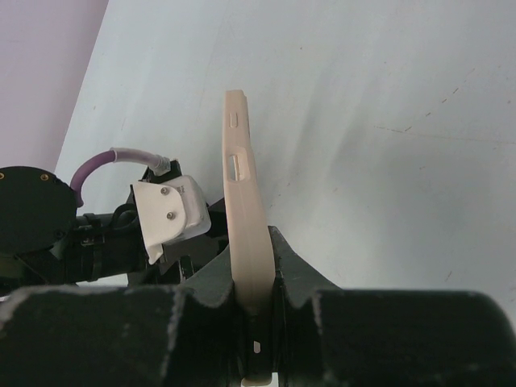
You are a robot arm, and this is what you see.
Prompt: Not the length, the width: how wide is the beige case near <253, 272>, in inches? Just the number.
Response: 0.5

